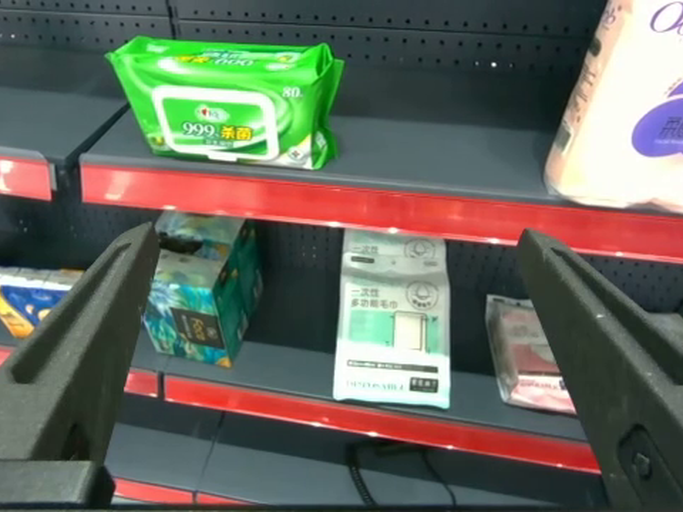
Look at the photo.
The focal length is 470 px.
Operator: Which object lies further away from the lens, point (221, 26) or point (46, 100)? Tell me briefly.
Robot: Between point (221, 26) and point (46, 100), the greater distance from the camera belongs to point (221, 26).
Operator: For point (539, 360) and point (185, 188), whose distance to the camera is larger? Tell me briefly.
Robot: Checking point (539, 360) against point (185, 188), the farther from the camera turns out to be point (539, 360).
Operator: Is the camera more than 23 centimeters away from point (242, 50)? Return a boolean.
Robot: true
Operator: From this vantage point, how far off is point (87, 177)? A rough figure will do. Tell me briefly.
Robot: Along the camera's viewing axis, point (87, 177) is 43 centimeters out.
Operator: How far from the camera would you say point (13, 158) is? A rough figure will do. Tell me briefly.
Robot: The camera sees point (13, 158) at a depth of 43 centimeters.
